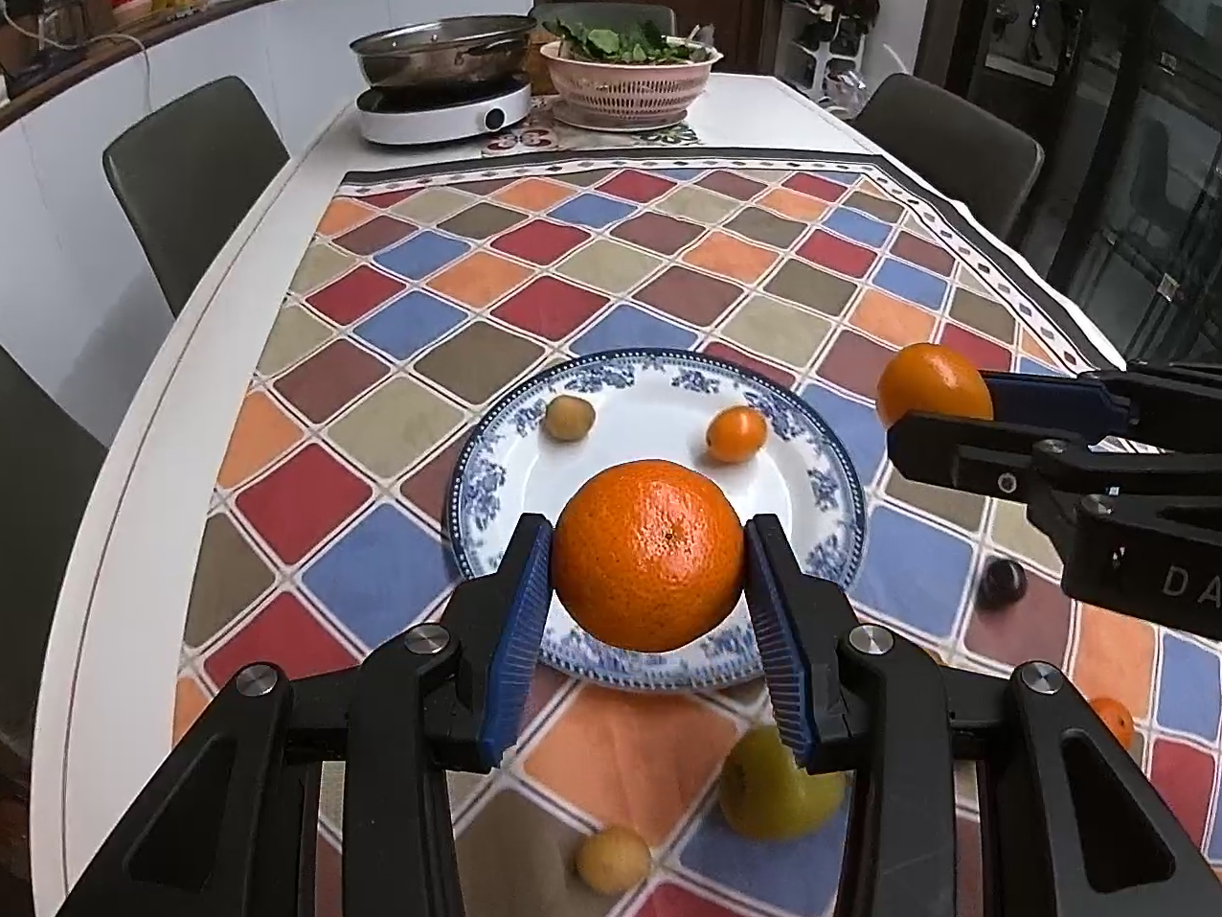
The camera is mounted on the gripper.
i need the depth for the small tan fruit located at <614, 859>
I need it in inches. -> 6.2 inches.
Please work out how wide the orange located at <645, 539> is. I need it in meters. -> 0.036 meters.
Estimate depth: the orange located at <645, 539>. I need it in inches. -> 4.0 inches.
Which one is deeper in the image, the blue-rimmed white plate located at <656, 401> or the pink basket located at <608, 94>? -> The pink basket.
